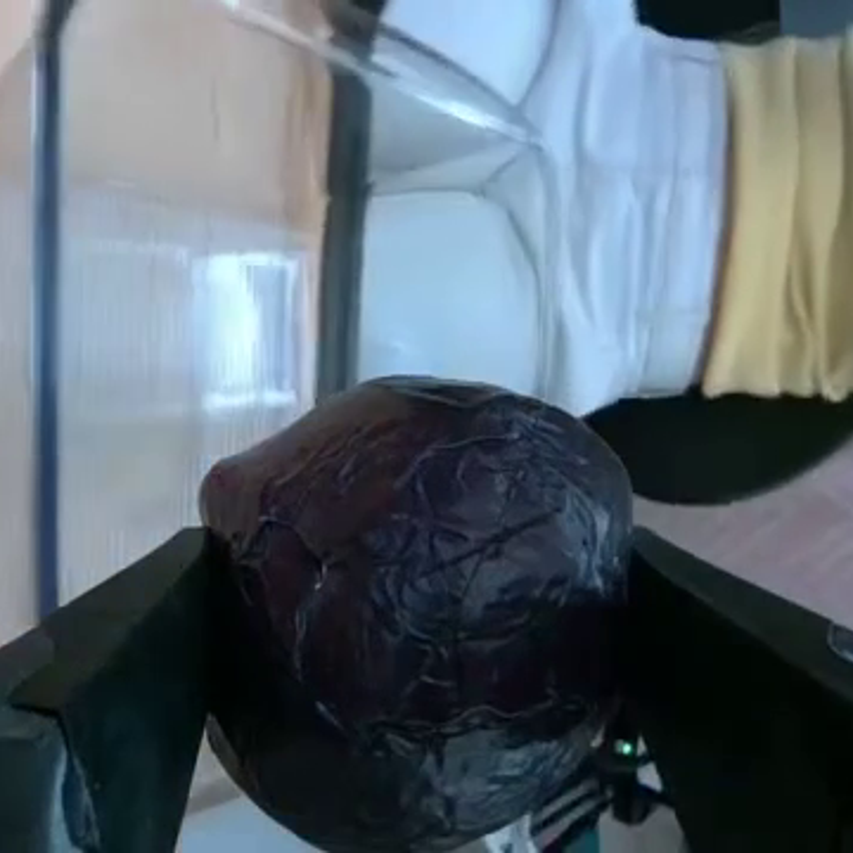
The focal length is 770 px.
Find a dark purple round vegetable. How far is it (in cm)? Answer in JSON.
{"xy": [420, 517], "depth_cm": 8.6}
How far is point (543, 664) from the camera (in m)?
0.086
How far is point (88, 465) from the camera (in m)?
0.234
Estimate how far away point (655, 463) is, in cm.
67.6
